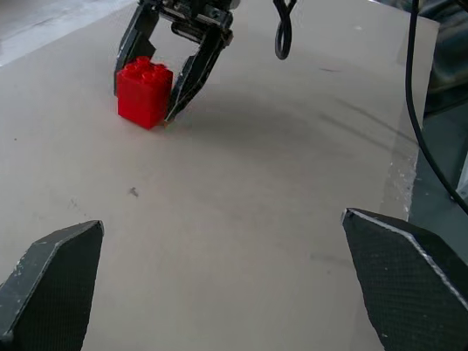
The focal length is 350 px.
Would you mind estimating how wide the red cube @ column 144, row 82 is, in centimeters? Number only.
4.0
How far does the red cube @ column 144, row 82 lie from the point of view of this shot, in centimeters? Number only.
25.1
